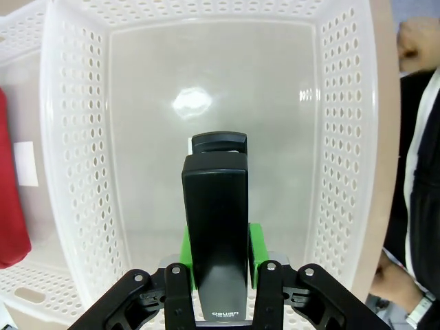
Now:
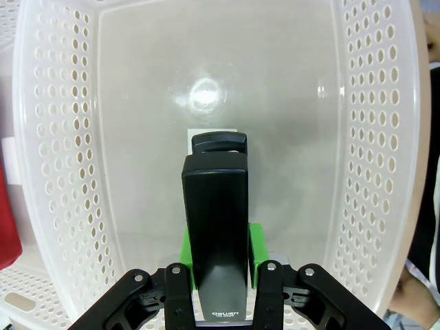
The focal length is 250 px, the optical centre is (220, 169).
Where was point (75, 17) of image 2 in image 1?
[90, 38]
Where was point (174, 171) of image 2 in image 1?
[177, 173]
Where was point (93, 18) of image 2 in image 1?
[104, 38]
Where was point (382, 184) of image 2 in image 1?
[349, 183]
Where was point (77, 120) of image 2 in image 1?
[92, 129]
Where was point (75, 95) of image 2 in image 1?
[91, 107]
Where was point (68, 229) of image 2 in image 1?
[85, 223]
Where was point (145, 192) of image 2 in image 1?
[151, 191]
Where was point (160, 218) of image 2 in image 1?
[163, 214]
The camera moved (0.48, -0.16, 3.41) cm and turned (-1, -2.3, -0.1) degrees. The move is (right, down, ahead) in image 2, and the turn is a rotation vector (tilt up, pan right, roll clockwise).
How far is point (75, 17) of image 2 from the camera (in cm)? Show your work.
Same point in image 1: (90, 38)
Lens distortion: too large to triangulate
Estimated depth ≈ 13.5 cm
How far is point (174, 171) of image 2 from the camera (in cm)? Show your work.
Same point in image 1: (177, 173)
Lens distortion: small
Without the rotation = (177, 173) rotated by (1, 2.3, 0.1) degrees = (187, 169)
Parallax in x = 187 - 174 = 13 px
Pixels from centre = 187 - 220 = -33 px
Depth = (focal length · move right - pixels from centre · move ahead) / parallax = (250 · 0.48 - (-33) · 3.41) / 13 = (120 - (-112.53)) / 13 = 232.53 / 13 = 17.9 cm
